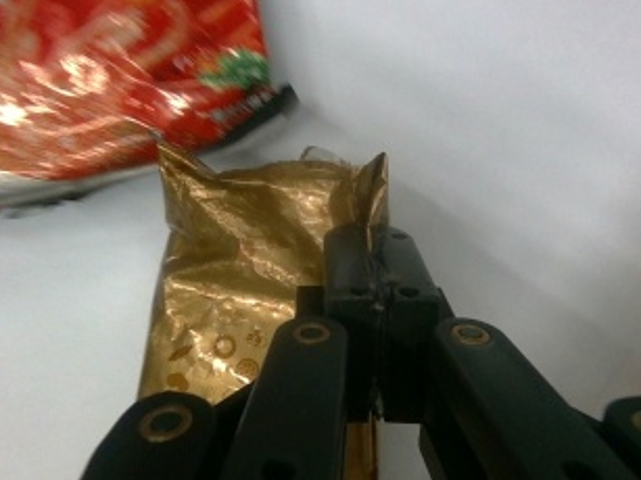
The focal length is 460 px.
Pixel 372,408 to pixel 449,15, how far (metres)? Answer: I'd say 0.151 metres.
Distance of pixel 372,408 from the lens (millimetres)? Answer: About 84 millimetres.
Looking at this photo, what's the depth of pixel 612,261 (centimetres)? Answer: Roughly 15.2 centimetres.
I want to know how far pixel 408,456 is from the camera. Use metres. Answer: 0.143 metres.
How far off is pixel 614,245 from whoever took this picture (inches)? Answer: Depth: 6.0 inches.
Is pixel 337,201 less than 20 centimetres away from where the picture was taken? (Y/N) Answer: Y.
